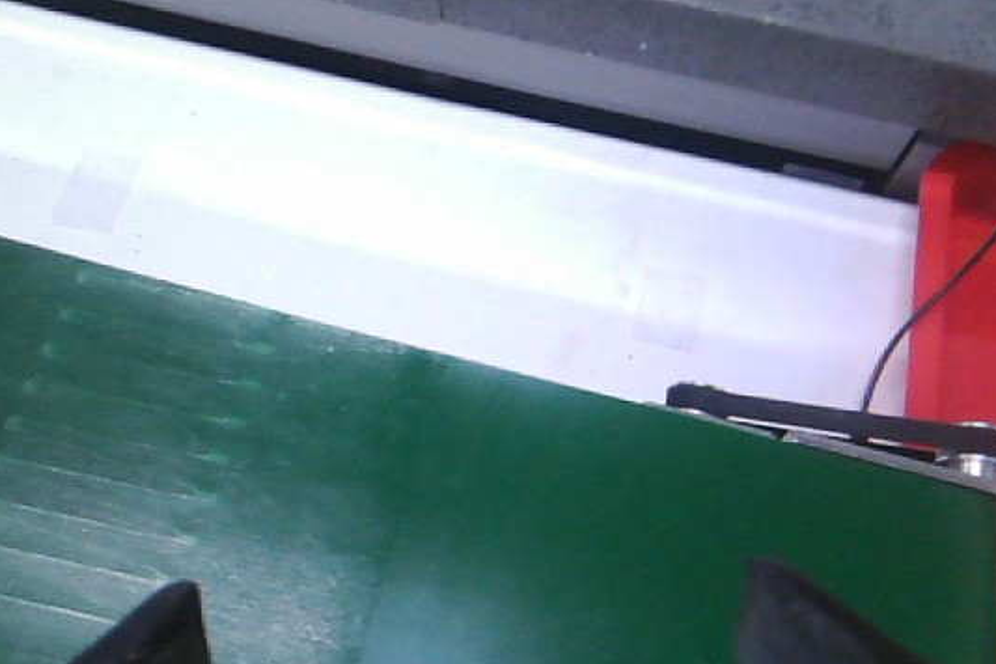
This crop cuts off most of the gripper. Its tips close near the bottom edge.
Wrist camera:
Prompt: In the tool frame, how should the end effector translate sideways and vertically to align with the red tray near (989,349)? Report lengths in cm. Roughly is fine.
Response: The gripper should go 23 centimeters to the right and 5 centimeters down.

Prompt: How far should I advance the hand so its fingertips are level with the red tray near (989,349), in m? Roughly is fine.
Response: Roughly 0.29 meters.

